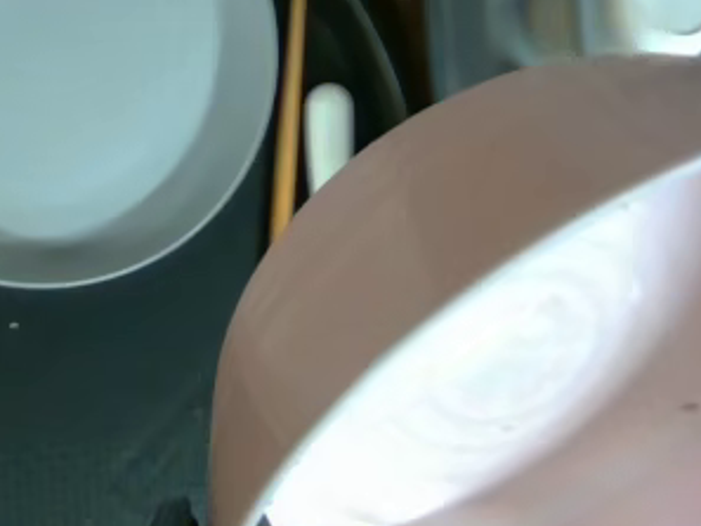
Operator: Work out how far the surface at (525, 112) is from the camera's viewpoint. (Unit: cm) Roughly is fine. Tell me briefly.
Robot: Somewhere near 9 cm.
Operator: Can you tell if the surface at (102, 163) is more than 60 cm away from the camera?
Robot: No
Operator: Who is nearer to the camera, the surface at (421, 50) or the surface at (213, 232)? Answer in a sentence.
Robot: The closer one is the surface at (213, 232).
